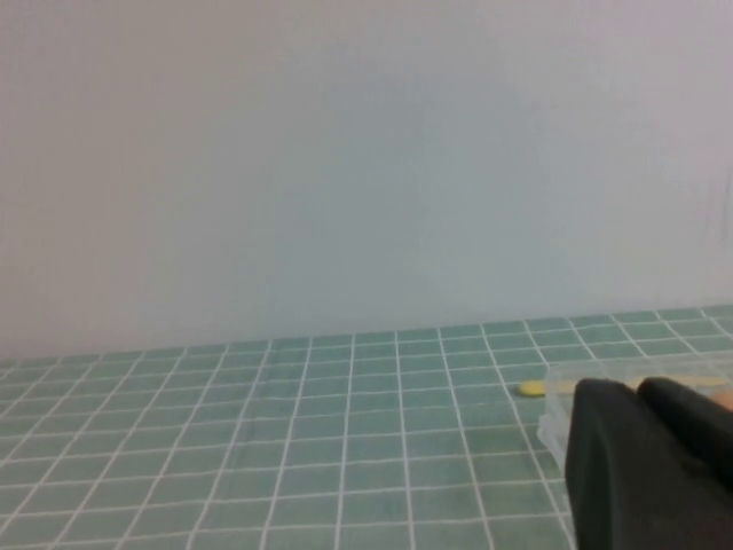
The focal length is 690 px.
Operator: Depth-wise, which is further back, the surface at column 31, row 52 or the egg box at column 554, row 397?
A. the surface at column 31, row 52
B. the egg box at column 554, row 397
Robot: A
